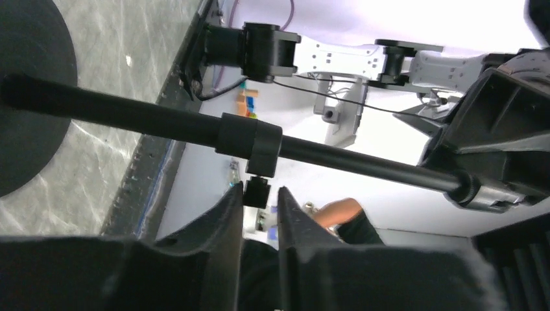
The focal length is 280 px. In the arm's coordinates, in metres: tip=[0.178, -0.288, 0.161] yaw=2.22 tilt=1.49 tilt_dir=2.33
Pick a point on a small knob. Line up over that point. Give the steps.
Small knob: pixel (257, 191)
Going straight down, the gripper lands at: (29, 172)
Offset right in the image ≈ -0.008 m, ignoring height (the point only appears right of the landing spot because of the viewpoint)
Offset up in the image ≈ 0.009 m, ignoring height (the point only appears below the landing spot because of the viewpoint)
Image right, in the arm's axes = (cos(yaw), sin(yaw)) = (cos(2.22), sin(2.22)) = (-0.605, 0.797)
Image up, in the arm's axes = (-sin(yaw), cos(yaw)) = (-0.797, -0.605)
Move = offset right × image right + offset up × image up = -0.008 × (-0.605, 0.797) + 0.009 × (-0.797, -0.605) = (-0.002, -0.012) m
Goal = tip + move = (0.178, -0.288) + (-0.002, -0.012) = (0.176, -0.300) m
Length of the move = √((-0.002)² + (-0.012)²) = 0.012 m
Lined up already (within 0.02 m)? 0.012 < 0.02, so yes
